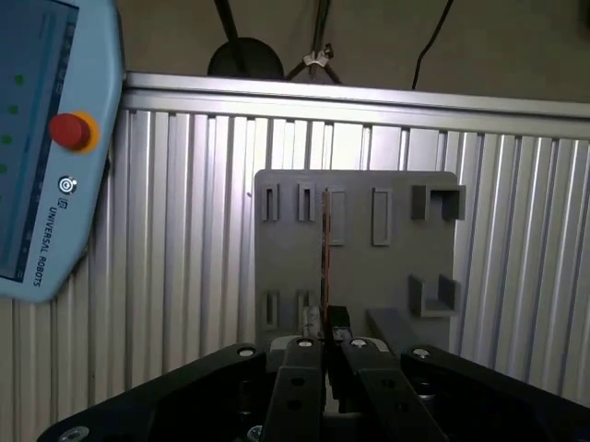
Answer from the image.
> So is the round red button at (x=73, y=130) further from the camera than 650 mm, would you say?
no
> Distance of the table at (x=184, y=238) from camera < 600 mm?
yes
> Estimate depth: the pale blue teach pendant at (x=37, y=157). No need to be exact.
329 mm
